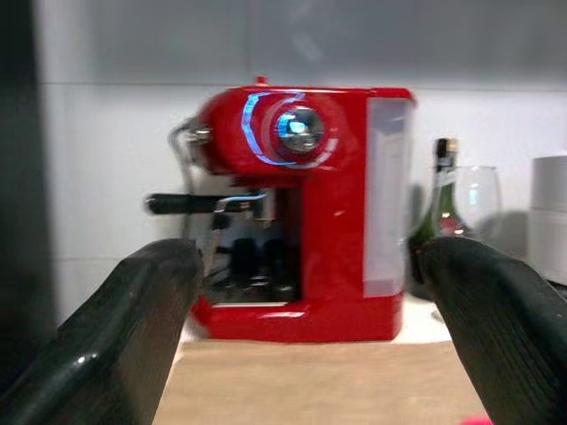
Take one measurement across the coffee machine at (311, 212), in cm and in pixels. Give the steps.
True size ~ 31.5 cm
Edges: (146, 202), (405, 218)
Apparent size = sqrt((405 - 146)**2 + (218 - 202)**2) = 259 px
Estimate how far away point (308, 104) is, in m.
0.372
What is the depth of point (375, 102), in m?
0.382
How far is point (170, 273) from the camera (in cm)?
7.7
